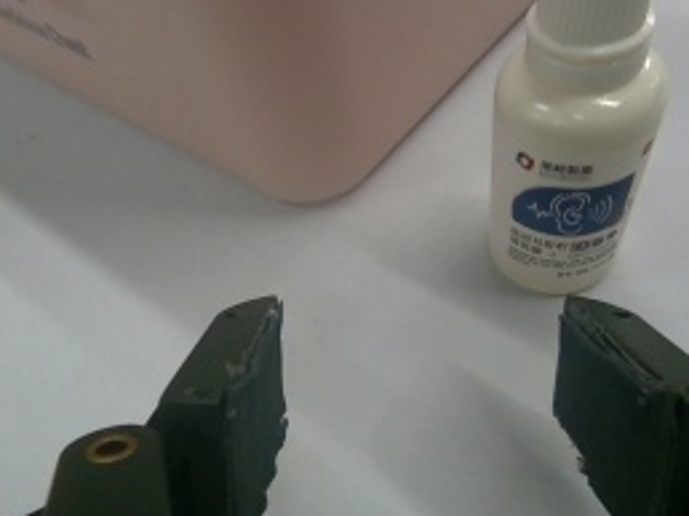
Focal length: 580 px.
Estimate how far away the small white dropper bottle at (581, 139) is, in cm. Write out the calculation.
Actual size ~ 2.8 cm
Opposite edges: (492, 138), (652, 141)
Apparent size = sqrt((652 - 492)**2 + (141 - 138)**2) = 160 px
Depth = focal length * actual size / apparent size = 580 * 2.8 / 160 = 10.2 cm
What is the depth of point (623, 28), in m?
0.089
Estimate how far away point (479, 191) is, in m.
0.161
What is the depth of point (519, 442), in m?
0.123
